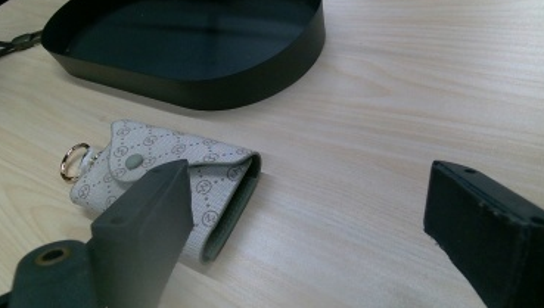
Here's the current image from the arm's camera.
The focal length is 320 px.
which is nearer, pixel 487,245 or pixel 229,263
Answer: That would be pixel 487,245.
I'd like the distance from the camera to pixel 179,210.
Answer: Roughly 9.0 cm from the viewpoint.
Compute the norm of the vector from pixel 487,245 to pixel 217,226.
Answer: Approximately 12.9 cm.
how far pixel 229,263 from pixel 386,93
Answer: 14.3 cm
Range to pixel 217,226?
Answer: Pixel 217,226 sits about 17.2 cm away.
How far off is pixel 386,93 from whoever took this picture?
Answer: It's roughly 20.7 cm from the lens.
Compute the norm of the vector from pixel 179,210 to pixel 348,92.
Answer: About 15.9 cm apart.
Can you tell how far pixel 40,211 is from the camera?
Answer: That's 21.5 cm.
